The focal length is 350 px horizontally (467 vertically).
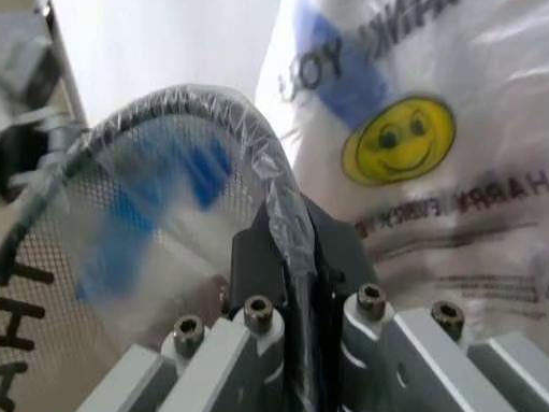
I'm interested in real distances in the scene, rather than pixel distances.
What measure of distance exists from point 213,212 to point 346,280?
0.293 feet

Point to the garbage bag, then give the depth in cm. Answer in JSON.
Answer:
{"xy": [289, 224], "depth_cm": 11.1}

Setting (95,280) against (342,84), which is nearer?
(95,280)

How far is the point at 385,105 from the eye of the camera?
1.224 feet

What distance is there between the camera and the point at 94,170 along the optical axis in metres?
0.184

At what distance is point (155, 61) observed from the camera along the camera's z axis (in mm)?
635

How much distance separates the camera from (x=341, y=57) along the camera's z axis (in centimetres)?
37.1

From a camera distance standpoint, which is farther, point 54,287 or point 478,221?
point 478,221

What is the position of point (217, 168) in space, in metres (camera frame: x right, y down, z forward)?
(-0.026, -0.013, 0.158)

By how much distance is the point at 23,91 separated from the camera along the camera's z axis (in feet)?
0.844

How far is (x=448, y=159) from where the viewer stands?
0.328m

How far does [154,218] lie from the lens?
18.8 centimetres

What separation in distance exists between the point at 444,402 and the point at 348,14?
1.166 ft

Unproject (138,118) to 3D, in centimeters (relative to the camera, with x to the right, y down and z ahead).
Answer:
(-6.7, -3.2, 16.7)

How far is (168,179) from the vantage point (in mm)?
175

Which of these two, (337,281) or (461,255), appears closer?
(337,281)

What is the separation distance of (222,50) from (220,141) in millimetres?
408
